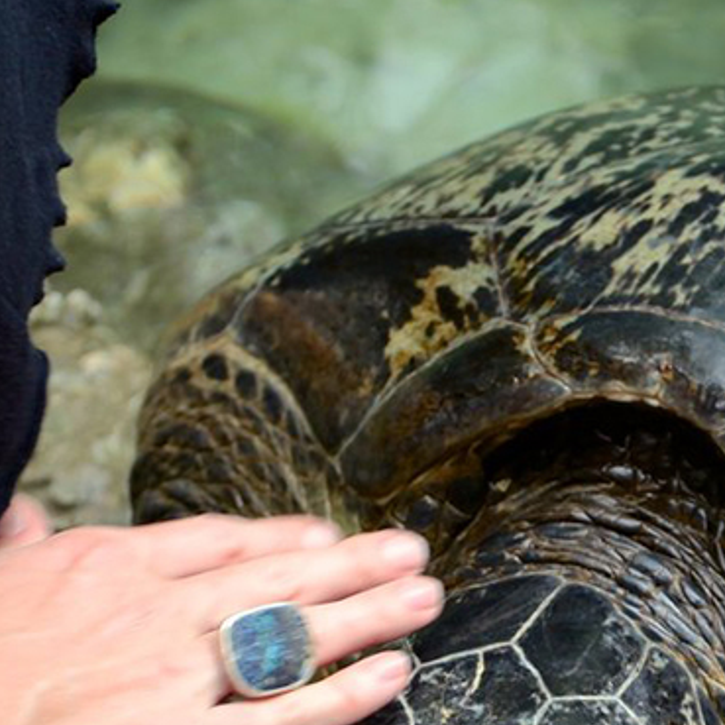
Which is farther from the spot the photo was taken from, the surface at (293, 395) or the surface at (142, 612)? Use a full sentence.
From the camera's viewpoint, the farther of the surface at (293, 395) and the surface at (142, 612) is the surface at (293, 395).
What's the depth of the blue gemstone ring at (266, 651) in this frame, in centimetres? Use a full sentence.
The range from the camera to the blue gemstone ring at (266, 651) is 66.5 cm.
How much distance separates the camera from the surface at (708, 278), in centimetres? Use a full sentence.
The depth at the surface at (708, 278) is 78.4 cm.
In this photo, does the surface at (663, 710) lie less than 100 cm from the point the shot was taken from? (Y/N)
Y
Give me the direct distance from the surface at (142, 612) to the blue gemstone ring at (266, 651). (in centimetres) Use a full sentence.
The Euclidean distance from the surface at (142, 612) to the blue gemstone ring at (266, 651) measures 3.2 cm.
